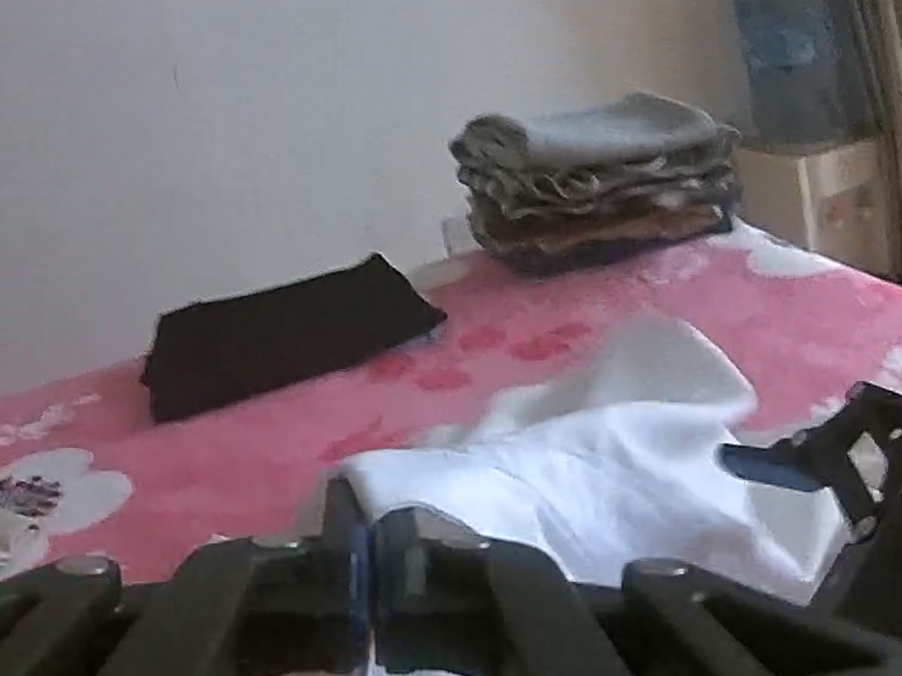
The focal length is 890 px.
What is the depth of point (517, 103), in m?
1.866
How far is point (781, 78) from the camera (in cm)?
167.9
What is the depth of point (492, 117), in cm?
94.8
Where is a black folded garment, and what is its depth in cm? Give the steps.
Position in the image: (289, 335)
Endpoints: (141, 377), (416, 291)
Apparent span = sqrt((416 - 141)^2 + (377 - 291)^2) = 288 px
True span ≈ 30.6 cm
Distance = focal length * true span / apparent span = 890 * 30.6 / 288 = 94.6 cm
